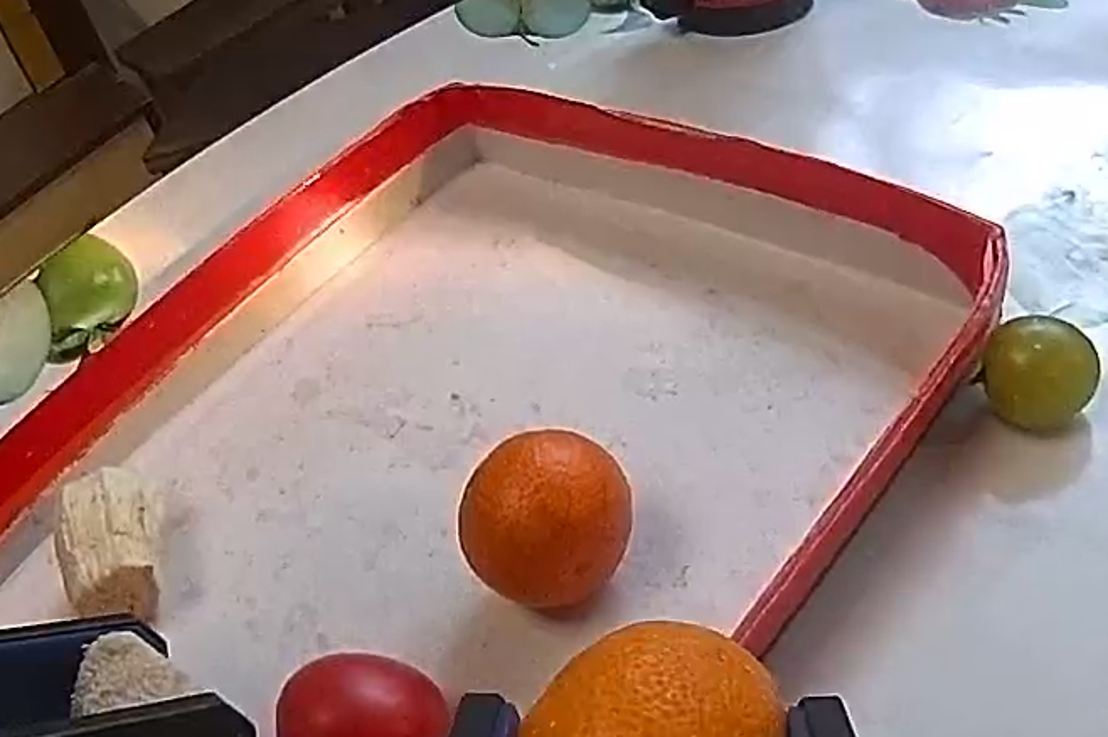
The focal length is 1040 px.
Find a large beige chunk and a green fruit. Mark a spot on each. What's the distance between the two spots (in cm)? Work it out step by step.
Large beige chunk: pixel (106, 519), depth: about 23.3 cm
Green fruit: pixel (1041, 367), depth: about 21.7 cm
Gap across the image: about 22.4 cm
Depth gap = 23.3 - 21.7 = 1.6 cm
Total distance = sqrt(gap across the image^2 + depth gap^2) = sqrt(22.4^2 + 1.6^2) = 22.5 cm
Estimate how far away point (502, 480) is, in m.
0.203
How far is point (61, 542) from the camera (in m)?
0.232
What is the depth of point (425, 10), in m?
1.173
